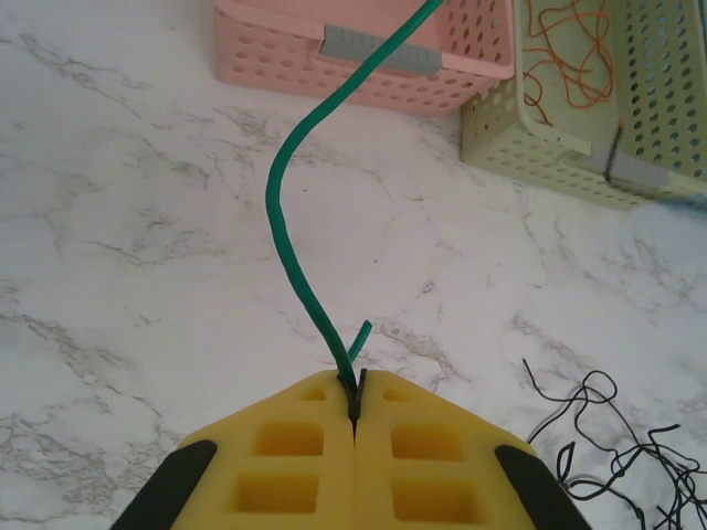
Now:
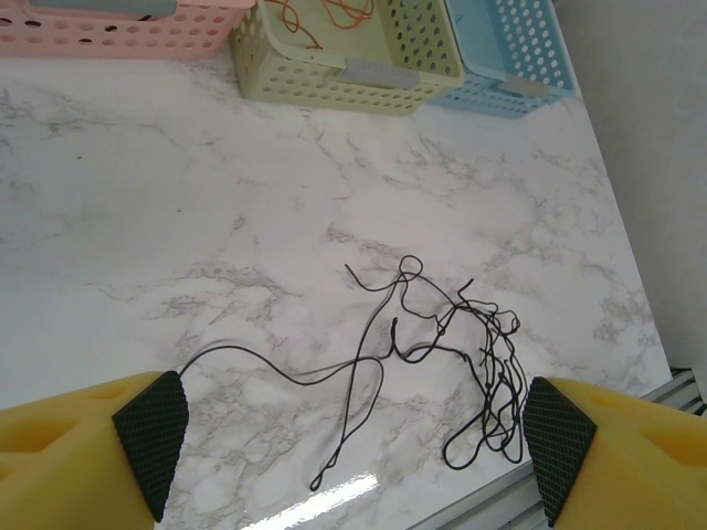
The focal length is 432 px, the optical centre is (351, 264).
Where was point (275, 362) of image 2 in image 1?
hidden
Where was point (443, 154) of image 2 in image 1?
[657, 261]
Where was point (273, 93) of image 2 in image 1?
[495, 163]
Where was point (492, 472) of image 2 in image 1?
out of view
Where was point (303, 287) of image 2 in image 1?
[474, 372]
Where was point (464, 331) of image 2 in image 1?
[642, 479]
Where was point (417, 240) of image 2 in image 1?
[607, 352]
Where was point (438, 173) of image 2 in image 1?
[646, 282]
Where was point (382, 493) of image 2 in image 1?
out of view
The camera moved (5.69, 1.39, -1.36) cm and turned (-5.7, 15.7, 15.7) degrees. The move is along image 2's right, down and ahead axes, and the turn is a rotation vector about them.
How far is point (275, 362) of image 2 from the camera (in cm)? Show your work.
Same point in image 1: hidden, so can't triangulate
Depth by eye ≈ 33.7 cm
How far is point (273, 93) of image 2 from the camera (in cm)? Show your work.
Same point in image 1: (495, 163)
Lens distortion: small
Without the rotation = (495, 163) rotated by (5.7, -15.7, -15.7) degrees = (338, 103)
Disparity in x = 338 − 273 = 65 px
Pixels from centre = 338 − 351 = -13 px
Depth = (focal length × move right − pixels from centre × move ahead) ÷ disparity = (432 × 5.69 − (-13) × (-1.36)) ÷ 65 = (2458.08 − 17.68) ÷ 65 = 2440.4 ÷ 65 = 37.5 cm
